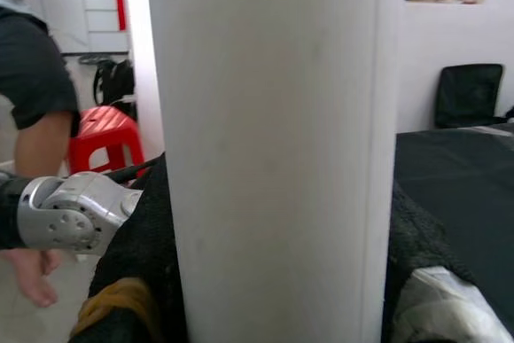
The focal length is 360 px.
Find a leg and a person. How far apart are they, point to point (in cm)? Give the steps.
Leg: pixel (275, 144), depth: about 5.7 cm
Person: pixel (9, 44), depth: about 92.9 cm
Gap across the image: about 66.1 cm
Depth gap = 92.9 - 5.7 = 87.2 cm
Straight-line distance = sqrt(gap across the image^2 + depth gap^2) = sqrt(66.1^2 + 87.2^2) = 109.4 cm
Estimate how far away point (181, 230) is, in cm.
6.1
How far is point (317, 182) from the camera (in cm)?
5.8
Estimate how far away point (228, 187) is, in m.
0.060
